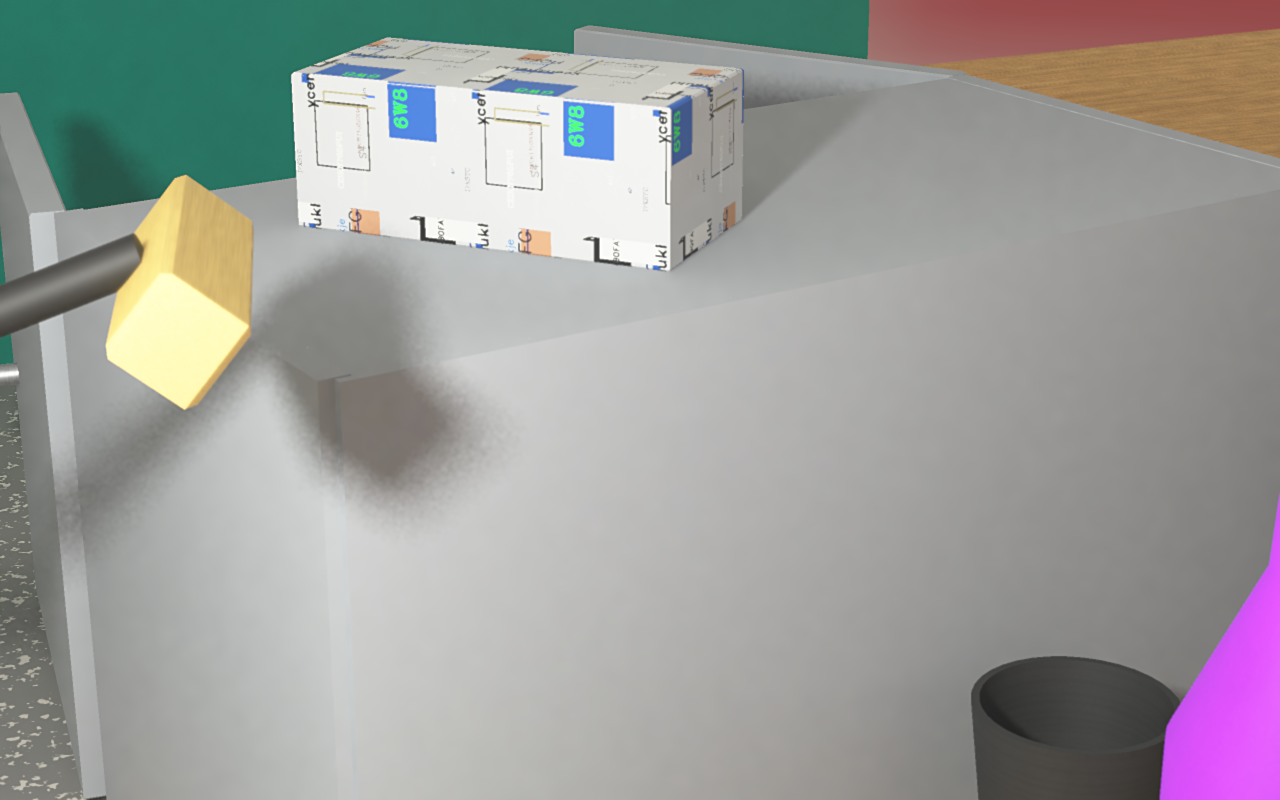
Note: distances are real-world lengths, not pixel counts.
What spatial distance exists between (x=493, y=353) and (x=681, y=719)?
164 millimetres

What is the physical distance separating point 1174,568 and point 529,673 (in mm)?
302

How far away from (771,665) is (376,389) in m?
0.201

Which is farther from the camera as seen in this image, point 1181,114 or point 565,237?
point 1181,114

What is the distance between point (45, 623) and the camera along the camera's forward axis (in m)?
1.076

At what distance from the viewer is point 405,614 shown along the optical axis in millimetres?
716

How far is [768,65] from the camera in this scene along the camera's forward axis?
3.713 ft

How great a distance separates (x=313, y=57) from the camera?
1.457 metres

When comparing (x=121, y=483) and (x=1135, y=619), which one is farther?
(x=1135, y=619)

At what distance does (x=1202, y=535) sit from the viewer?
0.922 metres

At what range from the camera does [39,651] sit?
1074 mm

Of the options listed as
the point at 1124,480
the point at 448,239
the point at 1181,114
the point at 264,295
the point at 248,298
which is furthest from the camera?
the point at 1181,114

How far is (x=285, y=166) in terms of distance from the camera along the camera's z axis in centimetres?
147.2

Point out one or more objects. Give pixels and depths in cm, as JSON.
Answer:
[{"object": "box", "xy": [521, 150], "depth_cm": 79.0}]

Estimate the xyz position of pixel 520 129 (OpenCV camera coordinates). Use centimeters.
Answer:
(-4.1, -9.3, 78.7)

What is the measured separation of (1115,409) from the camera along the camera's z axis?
0.871 meters

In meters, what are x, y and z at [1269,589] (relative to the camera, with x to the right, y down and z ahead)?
(0.160, 0.048, 0.585)

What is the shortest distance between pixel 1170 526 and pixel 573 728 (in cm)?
27.9
